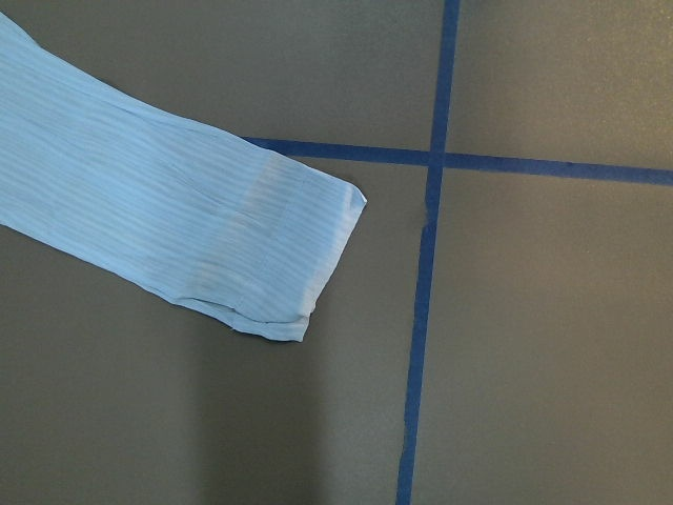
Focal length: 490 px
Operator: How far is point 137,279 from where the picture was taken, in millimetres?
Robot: around 336 millimetres
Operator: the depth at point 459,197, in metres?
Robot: around 0.327 metres
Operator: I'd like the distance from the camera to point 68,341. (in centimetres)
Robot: around 34.5 centimetres
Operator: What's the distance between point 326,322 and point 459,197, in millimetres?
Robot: around 124 millimetres
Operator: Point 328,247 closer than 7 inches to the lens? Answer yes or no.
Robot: no
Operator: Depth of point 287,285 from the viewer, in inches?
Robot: around 12.8 inches
